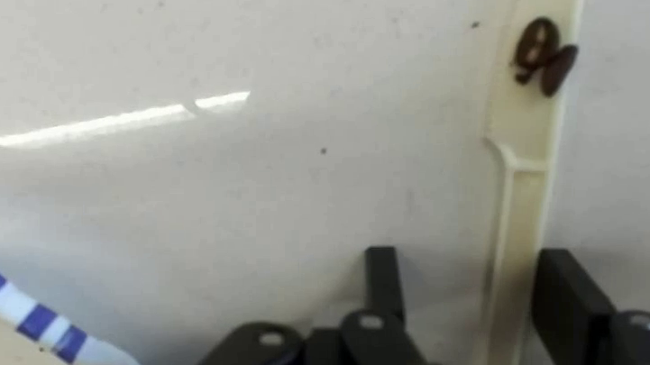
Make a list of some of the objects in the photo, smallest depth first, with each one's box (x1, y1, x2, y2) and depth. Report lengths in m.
brown bean: [513, 17, 560, 72]; 0.148 m
brown bean: [540, 45, 578, 97]; 0.149 m

